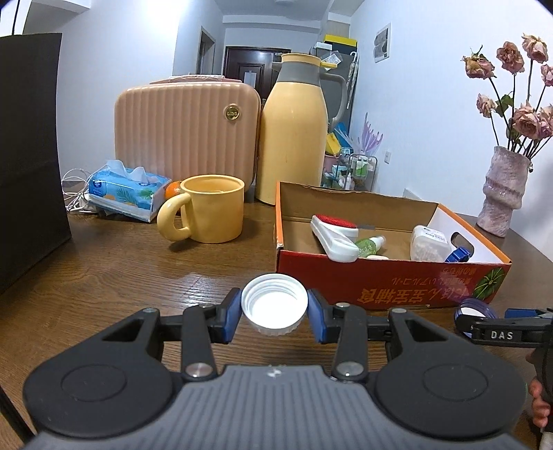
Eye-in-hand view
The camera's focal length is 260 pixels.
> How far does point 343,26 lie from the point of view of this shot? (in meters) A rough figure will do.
about 2.71 m
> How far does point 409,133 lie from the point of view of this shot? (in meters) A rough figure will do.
about 1.47 m
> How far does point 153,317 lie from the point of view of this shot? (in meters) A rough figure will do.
about 0.09 m
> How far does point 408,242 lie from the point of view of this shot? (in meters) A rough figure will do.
about 0.43 m
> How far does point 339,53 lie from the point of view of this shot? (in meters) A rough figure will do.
about 2.44 m
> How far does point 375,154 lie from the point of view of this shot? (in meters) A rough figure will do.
about 2.02 m
